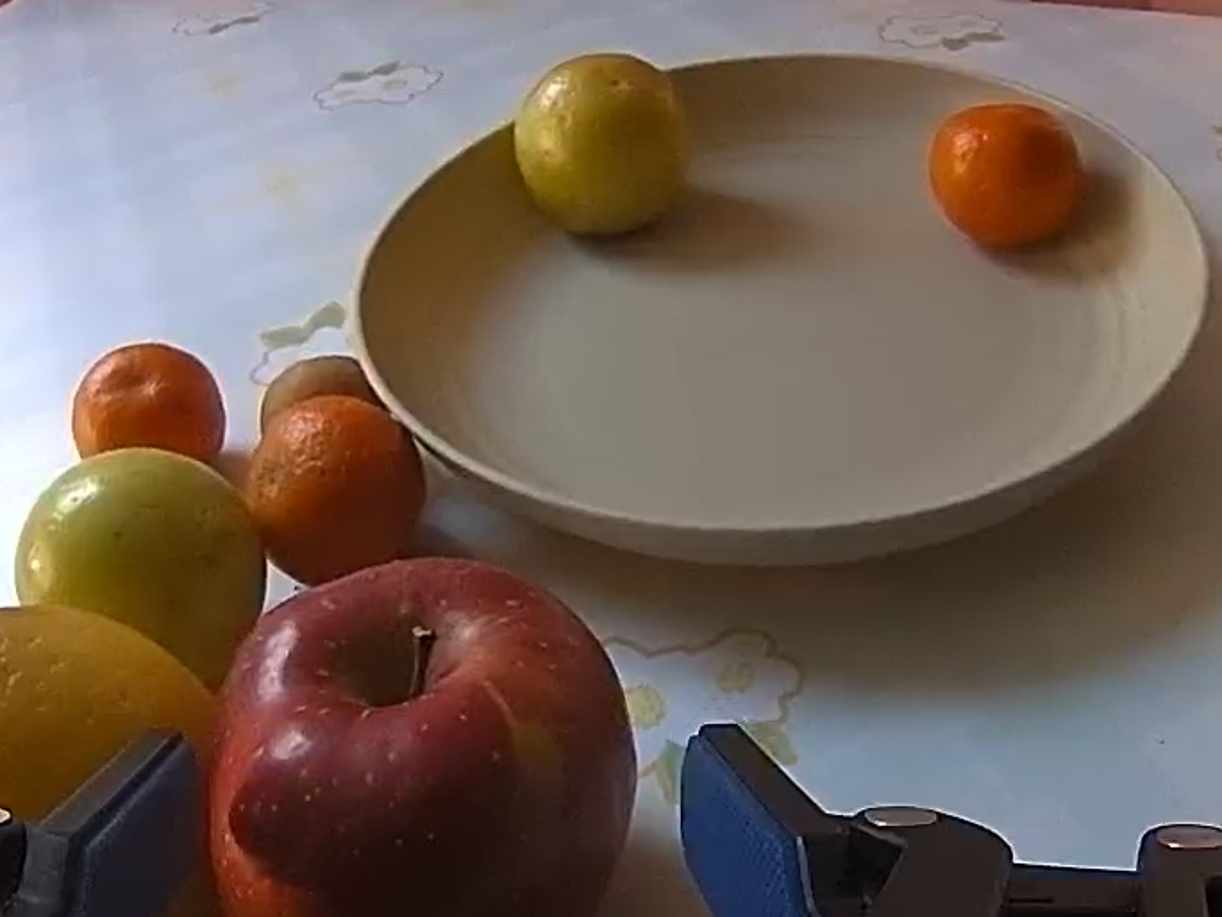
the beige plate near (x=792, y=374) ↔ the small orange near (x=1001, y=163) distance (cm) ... 7.7
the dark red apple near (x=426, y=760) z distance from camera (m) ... 0.137
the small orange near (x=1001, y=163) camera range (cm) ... 29.7
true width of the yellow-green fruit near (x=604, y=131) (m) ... 0.045
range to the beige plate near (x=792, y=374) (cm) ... 29.2
